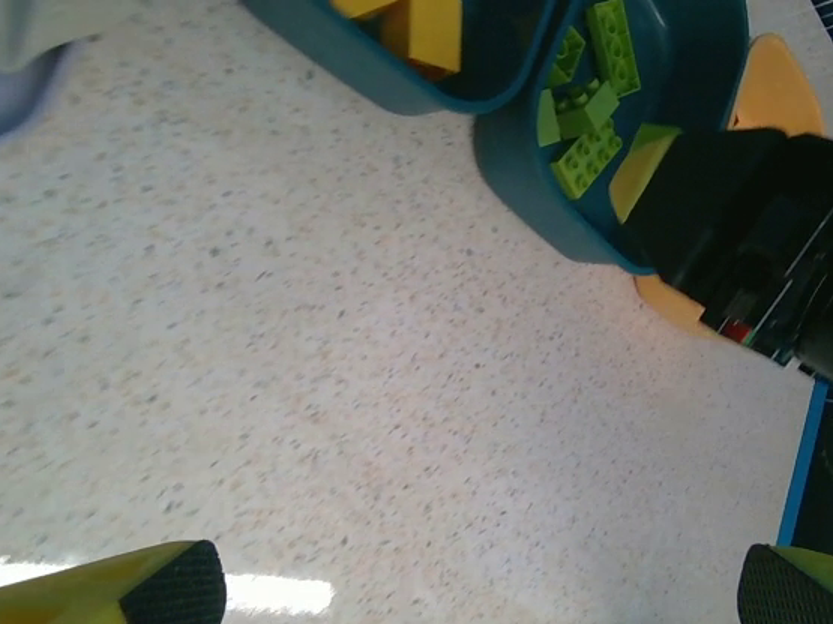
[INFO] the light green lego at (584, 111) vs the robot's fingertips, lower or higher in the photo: higher
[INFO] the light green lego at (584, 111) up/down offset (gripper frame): 4 cm up
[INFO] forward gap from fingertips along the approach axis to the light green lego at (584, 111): 35 cm
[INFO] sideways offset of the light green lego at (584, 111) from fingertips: 7 cm right
